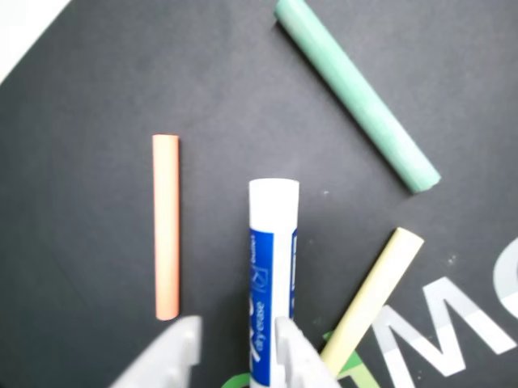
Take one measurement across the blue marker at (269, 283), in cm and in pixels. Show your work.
Real span ~ 1.6 cm
Endpoints: (250, 283), (294, 283)
Span in the image = 294 - 250 = 44 px
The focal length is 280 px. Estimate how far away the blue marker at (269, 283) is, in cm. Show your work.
Distance = focal length * real span / span in the image = 280 * 1.6 / 44 = 10.2 cm
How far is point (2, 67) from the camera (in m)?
0.123
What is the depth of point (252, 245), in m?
0.104
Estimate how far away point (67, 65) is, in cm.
11.7
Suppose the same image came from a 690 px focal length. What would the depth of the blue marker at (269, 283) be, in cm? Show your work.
Distance = focal length * real span / span in the image = 690 * 1.6 / 44 = 25.1 cm
